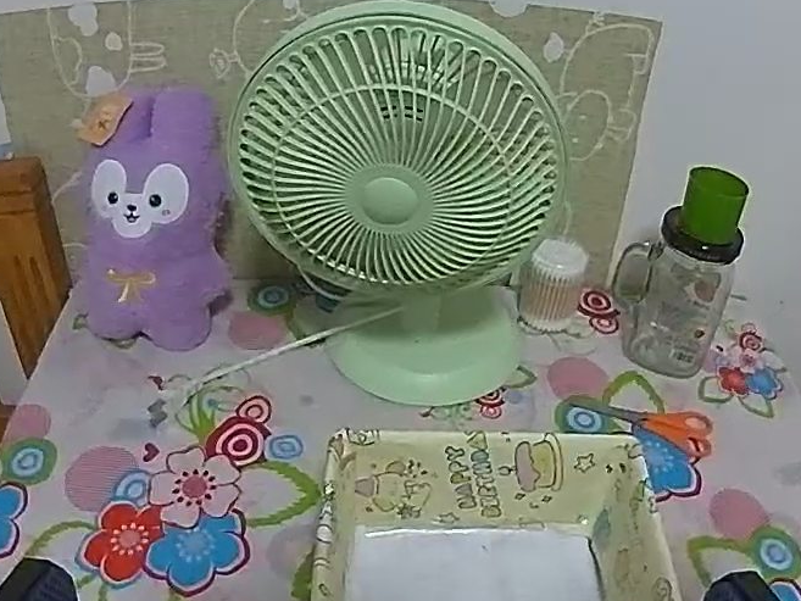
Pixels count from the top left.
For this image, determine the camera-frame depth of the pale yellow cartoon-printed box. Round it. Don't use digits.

forty-seven centimetres

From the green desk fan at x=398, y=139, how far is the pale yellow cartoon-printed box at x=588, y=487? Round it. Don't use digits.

twenty-five centimetres

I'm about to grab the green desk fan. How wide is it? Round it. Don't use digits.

twenty-one centimetres

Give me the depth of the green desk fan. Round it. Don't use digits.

forty-two centimetres

